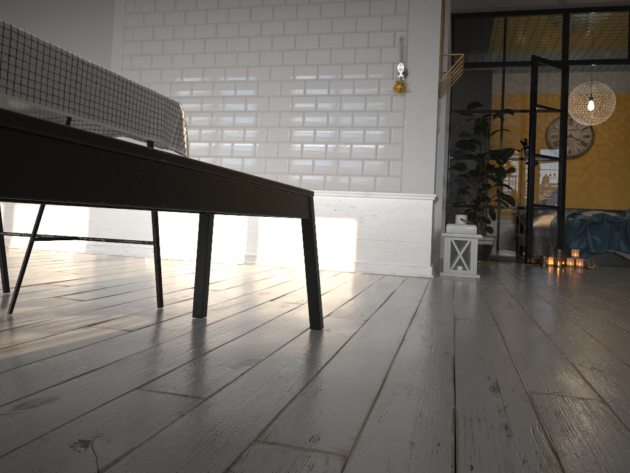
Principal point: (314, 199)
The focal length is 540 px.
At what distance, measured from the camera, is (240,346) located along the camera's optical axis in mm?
1518

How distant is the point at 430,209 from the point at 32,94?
3016 mm

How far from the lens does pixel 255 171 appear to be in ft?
13.9

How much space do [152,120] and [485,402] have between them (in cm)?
137

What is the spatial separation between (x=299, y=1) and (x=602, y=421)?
3793 millimetres

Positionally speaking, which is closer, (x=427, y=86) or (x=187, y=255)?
(x=427, y=86)

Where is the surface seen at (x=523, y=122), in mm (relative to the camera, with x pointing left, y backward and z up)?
(-2465, -6442, 910)

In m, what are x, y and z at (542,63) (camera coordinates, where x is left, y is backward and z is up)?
(-2.56, -6.10, 1.52)

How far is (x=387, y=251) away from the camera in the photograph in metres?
3.98

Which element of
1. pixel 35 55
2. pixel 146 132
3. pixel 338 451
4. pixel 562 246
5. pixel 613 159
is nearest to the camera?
pixel 338 451

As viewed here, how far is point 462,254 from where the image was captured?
408 centimetres

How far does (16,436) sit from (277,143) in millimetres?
3460

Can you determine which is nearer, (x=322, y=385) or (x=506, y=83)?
(x=322, y=385)

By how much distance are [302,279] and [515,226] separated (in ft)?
12.8

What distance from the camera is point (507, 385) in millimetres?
1268

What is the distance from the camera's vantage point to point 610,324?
2.22 metres

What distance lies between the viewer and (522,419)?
1.04 meters

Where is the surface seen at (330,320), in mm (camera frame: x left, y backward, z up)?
(-55, -1990, -443)

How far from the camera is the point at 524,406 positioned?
1121 millimetres

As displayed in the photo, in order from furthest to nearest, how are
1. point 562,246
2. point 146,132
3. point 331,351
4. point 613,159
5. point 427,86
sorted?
1. point 613,159
2. point 562,246
3. point 427,86
4. point 146,132
5. point 331,351

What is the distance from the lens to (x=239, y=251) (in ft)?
14.0

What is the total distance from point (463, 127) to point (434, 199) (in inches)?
118

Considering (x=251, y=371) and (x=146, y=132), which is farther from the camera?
(x=146, y=132)
